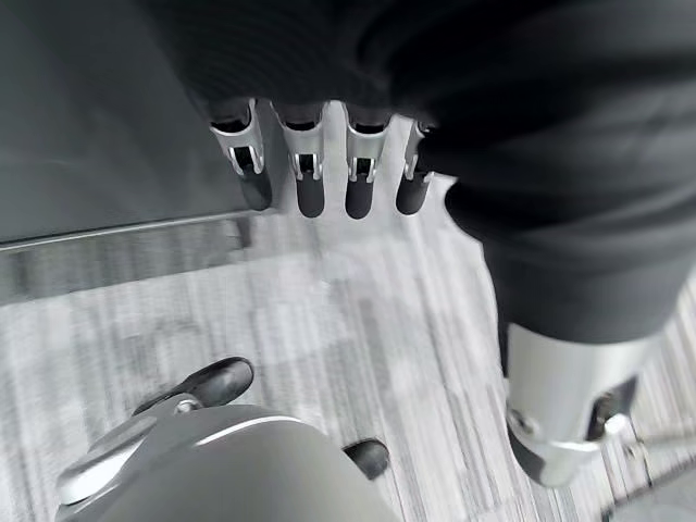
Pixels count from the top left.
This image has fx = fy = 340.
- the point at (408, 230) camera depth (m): 0.743
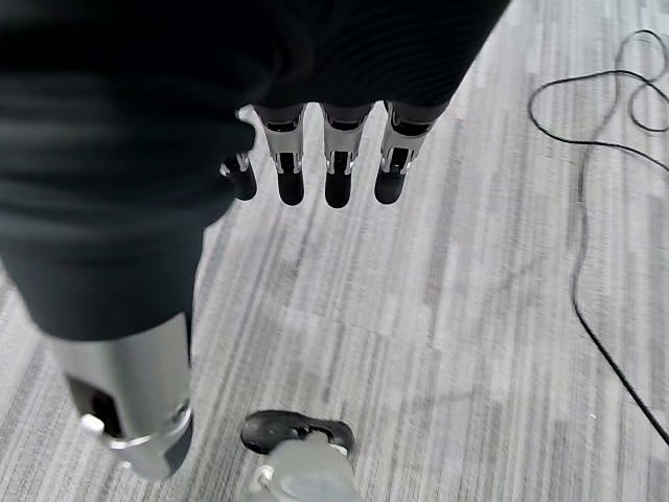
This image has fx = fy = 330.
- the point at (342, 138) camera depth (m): 0.154
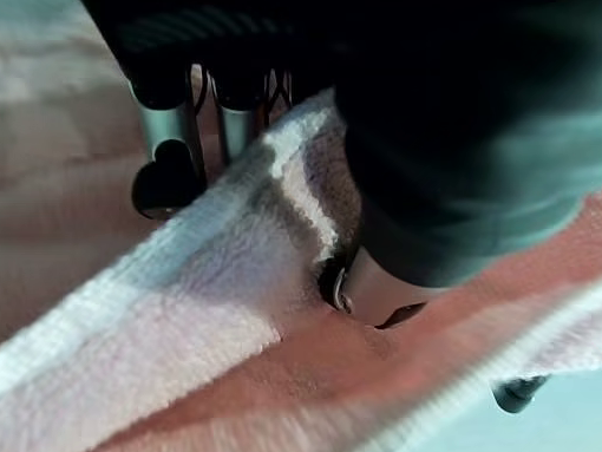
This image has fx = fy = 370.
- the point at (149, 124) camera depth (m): 0.119
